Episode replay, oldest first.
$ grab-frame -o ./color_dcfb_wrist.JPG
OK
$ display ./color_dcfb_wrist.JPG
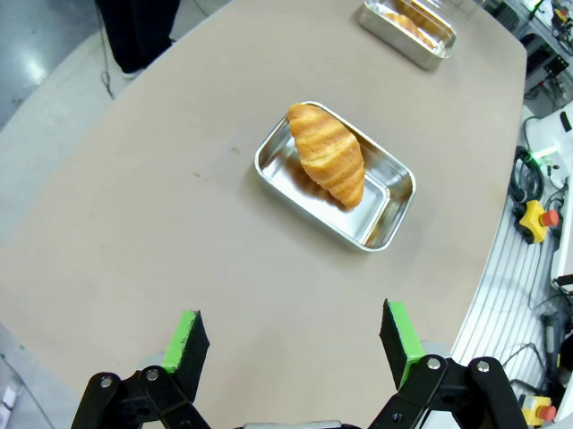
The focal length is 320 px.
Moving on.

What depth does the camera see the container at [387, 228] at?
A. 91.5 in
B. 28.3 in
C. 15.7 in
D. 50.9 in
C
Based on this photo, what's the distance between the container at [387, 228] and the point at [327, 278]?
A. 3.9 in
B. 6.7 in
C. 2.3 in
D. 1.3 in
A
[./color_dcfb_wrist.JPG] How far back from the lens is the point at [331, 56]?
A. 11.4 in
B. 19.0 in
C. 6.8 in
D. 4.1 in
B
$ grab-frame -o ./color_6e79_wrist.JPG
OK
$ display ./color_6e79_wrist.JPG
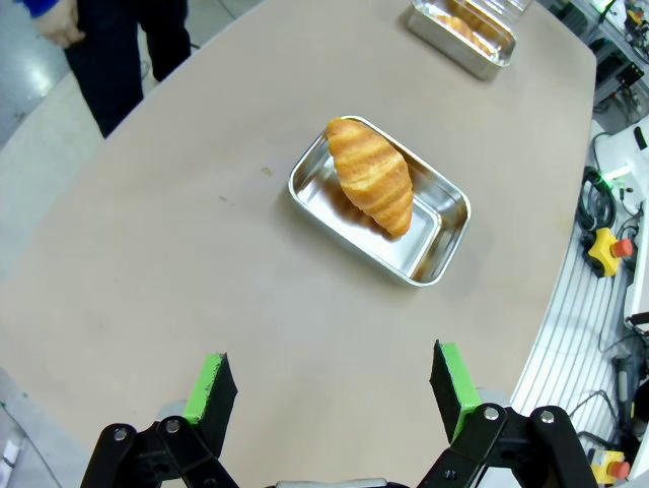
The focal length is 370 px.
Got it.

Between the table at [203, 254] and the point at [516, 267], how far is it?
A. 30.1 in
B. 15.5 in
B
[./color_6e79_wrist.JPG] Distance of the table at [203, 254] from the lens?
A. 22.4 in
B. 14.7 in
B
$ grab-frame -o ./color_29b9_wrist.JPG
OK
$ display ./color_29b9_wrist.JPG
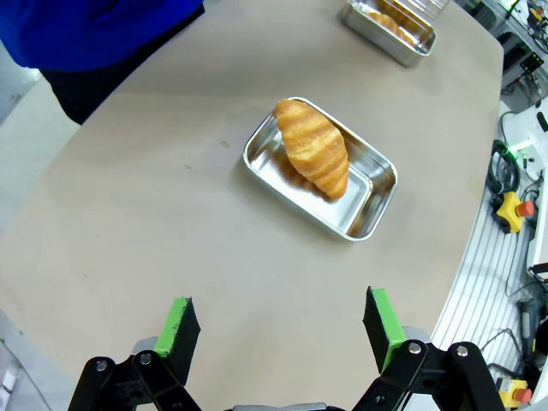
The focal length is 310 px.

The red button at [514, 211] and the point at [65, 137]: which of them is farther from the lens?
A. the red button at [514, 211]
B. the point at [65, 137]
B
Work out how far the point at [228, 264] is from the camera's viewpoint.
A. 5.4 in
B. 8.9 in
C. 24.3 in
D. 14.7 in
D
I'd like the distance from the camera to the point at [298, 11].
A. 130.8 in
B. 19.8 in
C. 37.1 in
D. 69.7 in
B
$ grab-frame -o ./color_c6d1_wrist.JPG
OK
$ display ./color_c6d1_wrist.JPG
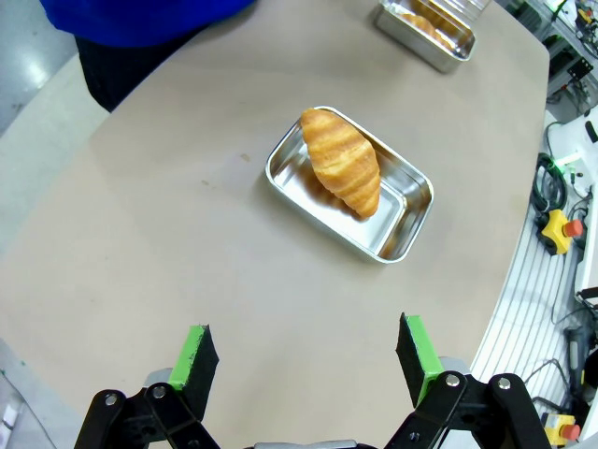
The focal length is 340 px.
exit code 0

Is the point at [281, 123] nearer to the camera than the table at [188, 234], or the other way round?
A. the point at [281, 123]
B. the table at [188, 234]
B
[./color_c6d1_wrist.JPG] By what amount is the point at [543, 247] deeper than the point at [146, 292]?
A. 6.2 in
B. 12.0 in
B
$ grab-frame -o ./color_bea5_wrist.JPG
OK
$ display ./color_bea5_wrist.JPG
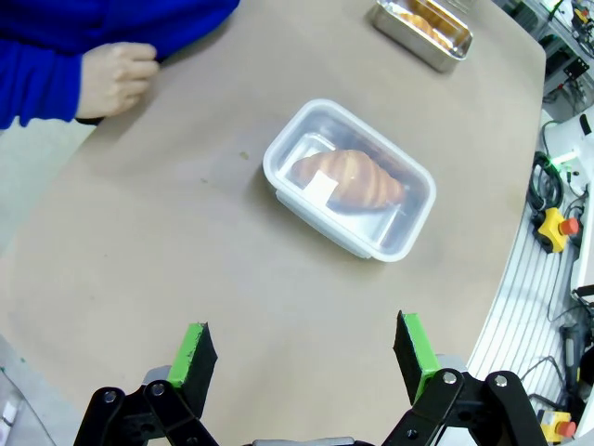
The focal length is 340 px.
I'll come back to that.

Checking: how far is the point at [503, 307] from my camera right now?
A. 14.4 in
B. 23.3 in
B
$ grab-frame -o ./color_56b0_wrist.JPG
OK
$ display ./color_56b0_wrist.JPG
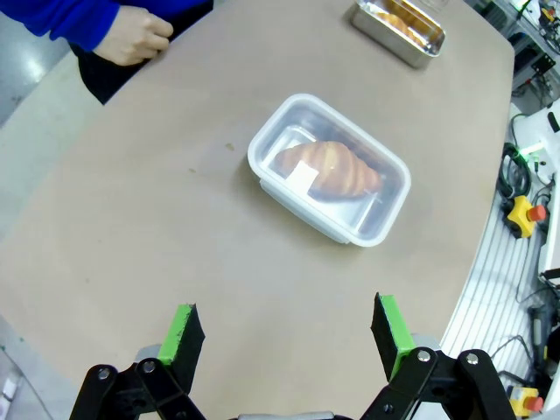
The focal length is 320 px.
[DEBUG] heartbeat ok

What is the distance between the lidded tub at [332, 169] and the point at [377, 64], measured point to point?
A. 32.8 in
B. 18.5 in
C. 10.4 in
C
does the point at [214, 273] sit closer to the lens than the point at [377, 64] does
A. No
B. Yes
B
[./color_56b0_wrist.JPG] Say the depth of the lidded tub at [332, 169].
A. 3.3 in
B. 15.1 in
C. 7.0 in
B
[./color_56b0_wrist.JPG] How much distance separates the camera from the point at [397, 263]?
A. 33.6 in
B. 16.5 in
B
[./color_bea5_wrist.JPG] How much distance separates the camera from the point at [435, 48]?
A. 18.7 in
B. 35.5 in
A
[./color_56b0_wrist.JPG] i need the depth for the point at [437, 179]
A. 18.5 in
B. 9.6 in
A
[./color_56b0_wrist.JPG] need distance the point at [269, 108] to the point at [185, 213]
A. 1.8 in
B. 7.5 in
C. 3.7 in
B
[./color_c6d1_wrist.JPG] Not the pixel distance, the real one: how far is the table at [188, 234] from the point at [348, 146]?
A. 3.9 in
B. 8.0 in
B
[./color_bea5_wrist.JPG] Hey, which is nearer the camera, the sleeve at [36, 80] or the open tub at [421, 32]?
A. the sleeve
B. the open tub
A
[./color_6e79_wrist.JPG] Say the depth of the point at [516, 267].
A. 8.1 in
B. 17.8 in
B
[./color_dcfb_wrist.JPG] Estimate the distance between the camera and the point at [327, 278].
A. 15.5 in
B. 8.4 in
A
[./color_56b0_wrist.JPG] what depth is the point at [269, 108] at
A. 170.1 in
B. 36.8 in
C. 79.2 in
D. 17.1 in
D
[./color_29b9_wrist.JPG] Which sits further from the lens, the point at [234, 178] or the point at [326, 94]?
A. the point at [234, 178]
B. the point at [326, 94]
B
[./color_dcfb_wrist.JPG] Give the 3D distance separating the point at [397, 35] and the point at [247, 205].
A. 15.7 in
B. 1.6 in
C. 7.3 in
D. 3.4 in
A
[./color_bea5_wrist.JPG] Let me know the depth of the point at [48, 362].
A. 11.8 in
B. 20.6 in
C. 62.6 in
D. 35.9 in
A
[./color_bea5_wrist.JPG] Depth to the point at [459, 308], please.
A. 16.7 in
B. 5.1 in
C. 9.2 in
A
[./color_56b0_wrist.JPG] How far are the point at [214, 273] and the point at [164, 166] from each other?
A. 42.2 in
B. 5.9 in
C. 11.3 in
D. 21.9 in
B
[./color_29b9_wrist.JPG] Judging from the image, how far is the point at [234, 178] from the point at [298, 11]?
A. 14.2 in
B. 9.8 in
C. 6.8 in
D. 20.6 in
A
